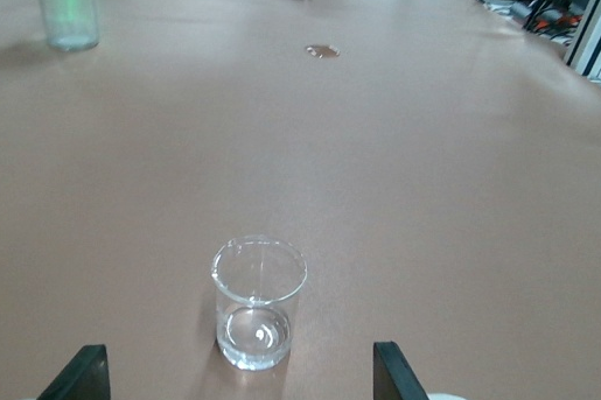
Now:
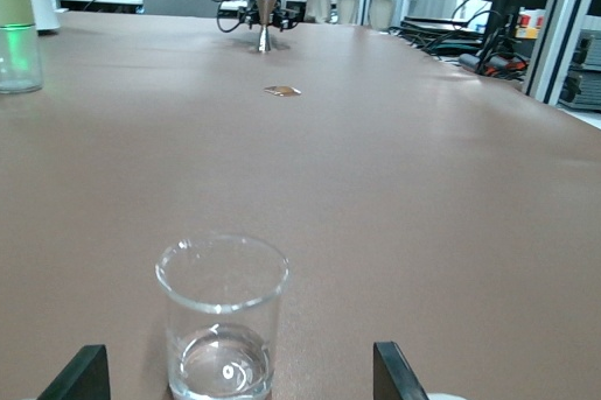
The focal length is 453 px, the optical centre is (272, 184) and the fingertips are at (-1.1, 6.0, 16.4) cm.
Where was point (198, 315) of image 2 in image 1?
[238, 302]
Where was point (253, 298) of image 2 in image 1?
[280, 295]
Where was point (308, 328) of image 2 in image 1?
[322, 301]
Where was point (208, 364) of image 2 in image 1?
[245, 326]
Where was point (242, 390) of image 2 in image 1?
[269, 348]
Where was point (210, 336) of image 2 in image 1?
[247, 307]
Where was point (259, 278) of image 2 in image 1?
[286, 277]
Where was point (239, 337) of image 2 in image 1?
[269, 309]
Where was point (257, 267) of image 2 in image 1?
[285, 267]
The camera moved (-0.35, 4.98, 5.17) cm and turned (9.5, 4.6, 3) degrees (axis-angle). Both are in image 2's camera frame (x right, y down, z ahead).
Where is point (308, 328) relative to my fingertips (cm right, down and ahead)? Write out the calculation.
In image 1: (322, 301)
Lens distortion: small
With the camera's turn undone = (322, 301) rotated by (-9.5, -4.6, -3) degrees = (296, 382)
Shift in y = 382 - 328 = 54 px
Pixels from centre = 382 - 184 = 198 px
Depth = (focal length · move down - pixels from centre · move ahead) / shift = (453 · 4.98 - 198 · 5.17) / 54 = (2255.94 - 1023.66) / 54 = 1232.28 / 54 = 22.8 cm
Right of the camera = (x - centre x) · depth / focal length = (308 - 272) · 22.8 / 453 = 1.8 cm
Down from the camera = (y - centre y) · depth / focal length = (328 - 184) · 22.8 / 453 = 7.2 cm
From the fingertips = (right, down, depth) - fingertips = (1.8, 7.2, 22.8) - (-1.1, 6.0, 16.4) = (2.9, 1.2, 6.4) cm
Between the fingers? no
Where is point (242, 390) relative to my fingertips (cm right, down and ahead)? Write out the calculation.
In image 1: (269, 348)
Lens distortion: small
With the camera's turn undone = (269, 348) rotated by (-9.5, -4.6, -3) degrees = (242, 441)
Shift in y = 441 - 390 = 51 px
Pixels from centre = 441 - 184 = 257 px
Depth = (focal length · move down - pixels from centre · move ahead) / shift = (453 · 4.98 - 257 · 5.17) / 51 = (2255.94 - 1328.69) / 51 = 927.25 / 51 = 18.2 cm
Right of the camera = (x - centre x) · depth / focal length = (242 - 272) · 18.2 / 453 = -1.2 cm
Down from the camera = (y - centre y) · depth / focal length = (390 - 184) · 18.2 / 453 = 8.3 cm
From the fingertips = (right, down, depth) - fingertips = (-1.2, 8.3, 18.2) - (-1.1, 6.0, 16.4) = (-0.1, 2.3, 1.8) cm
Between the fingers? no
